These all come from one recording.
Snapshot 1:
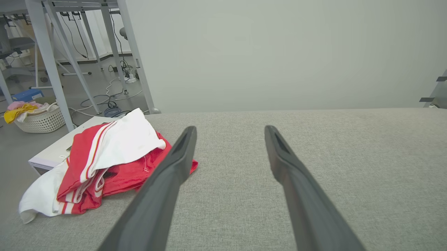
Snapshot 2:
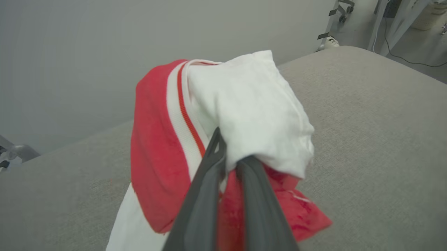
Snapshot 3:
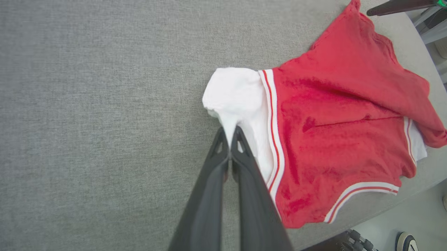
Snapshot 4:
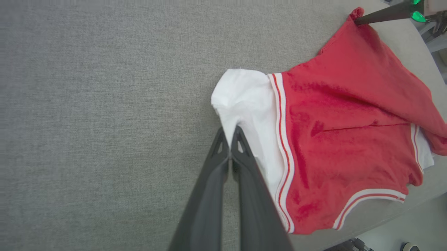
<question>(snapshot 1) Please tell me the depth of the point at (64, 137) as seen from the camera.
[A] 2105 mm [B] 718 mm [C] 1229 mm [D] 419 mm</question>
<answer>[B]</answer>
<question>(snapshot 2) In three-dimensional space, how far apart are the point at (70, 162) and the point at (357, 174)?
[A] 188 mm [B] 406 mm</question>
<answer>[B]</answer>
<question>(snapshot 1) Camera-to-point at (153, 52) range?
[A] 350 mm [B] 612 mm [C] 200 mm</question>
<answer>[B]</answer>
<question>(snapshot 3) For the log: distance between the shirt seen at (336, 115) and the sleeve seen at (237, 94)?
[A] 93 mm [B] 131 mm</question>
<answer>[B]</answer>
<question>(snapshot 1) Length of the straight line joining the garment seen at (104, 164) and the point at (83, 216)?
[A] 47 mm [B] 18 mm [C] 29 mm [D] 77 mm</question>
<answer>[D]</answer>
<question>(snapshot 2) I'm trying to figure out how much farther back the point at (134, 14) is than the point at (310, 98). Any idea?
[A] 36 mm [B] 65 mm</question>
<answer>[B]</answer>
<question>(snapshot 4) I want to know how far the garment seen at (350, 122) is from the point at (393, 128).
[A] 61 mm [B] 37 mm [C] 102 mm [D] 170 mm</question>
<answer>[C]</answer>
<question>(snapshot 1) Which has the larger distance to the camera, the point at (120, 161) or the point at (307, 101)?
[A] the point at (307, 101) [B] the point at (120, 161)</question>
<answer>[A]</answer>
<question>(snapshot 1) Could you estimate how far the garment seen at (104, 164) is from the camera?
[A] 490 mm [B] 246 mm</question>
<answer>[B]</answer>
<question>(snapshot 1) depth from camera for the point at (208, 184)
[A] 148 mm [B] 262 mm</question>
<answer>[B]</answer>
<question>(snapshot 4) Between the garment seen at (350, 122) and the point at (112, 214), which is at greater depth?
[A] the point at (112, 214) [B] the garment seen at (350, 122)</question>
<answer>[B]</answer>
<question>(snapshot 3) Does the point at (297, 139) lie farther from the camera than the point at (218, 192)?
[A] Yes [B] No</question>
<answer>[A]</answer>
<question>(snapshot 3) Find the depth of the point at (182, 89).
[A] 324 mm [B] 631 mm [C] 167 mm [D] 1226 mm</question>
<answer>[C]</answer>
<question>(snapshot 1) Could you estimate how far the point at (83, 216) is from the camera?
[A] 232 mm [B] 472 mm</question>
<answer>[A]</answer>
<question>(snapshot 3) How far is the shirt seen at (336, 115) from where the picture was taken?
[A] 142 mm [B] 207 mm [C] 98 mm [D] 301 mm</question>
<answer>[B]</answer>
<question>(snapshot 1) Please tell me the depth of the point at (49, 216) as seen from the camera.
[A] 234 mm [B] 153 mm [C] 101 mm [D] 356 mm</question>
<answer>[A]</answer>
